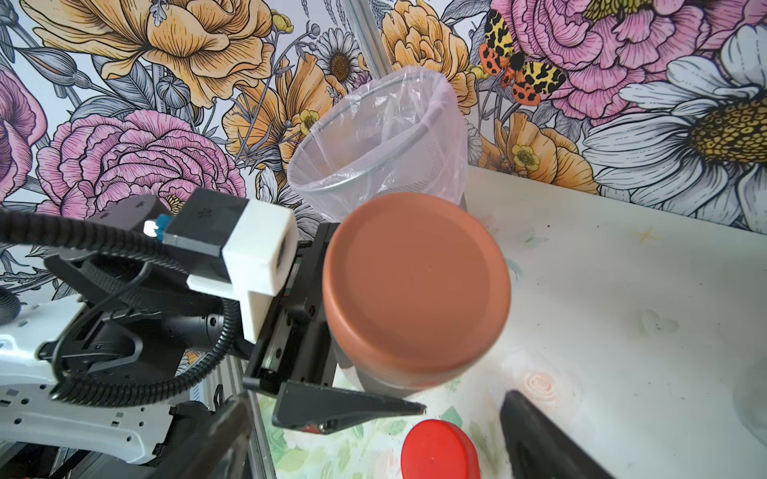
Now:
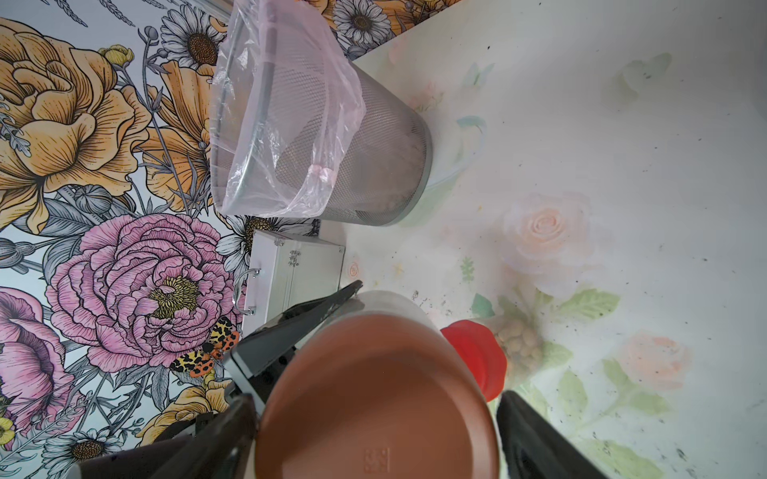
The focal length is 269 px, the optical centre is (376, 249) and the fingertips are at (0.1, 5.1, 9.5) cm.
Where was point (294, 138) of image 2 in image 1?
[404, 185]
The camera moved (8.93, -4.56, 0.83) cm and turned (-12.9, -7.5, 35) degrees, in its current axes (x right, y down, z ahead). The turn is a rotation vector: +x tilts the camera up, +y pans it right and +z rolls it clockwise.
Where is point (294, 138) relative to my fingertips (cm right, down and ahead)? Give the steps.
In image 1: (404, 185)
Lens distortion: small
With the camera's turn undone = (404, 185) rotated by (12.9, 7.5, -35) degrees = (376, 102)
Shift in x = 376 - 294 = 82 px
Pixels from centre = 376 - 376 = 0 px
Depth = (focal length · move right - pixels from centre · move ahead) / shift = (269 · 8.93 - 0 · 0.83) / 82 = (2402.17 - 0) / 82 = 2402.17 / 82 = 29.3 cm
Right of the camera ≈ -9.0 cm
Down from the camera ≈ -11.4 cm
From the fingertips = (right, down, depth) - fingertips = (-9.0, -11.4, 29.3) - (0.1, 5.1, 9.5) = (-9.1, -16.5, 19.8) cm
Between the fingers? no
